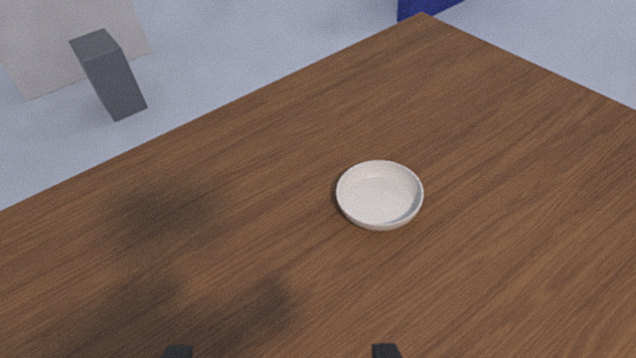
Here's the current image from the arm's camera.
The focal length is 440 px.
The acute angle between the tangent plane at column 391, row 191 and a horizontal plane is 0°.
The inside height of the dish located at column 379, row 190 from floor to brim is 0.017m.
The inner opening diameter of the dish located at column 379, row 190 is 0.081m.
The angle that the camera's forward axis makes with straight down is 43°.
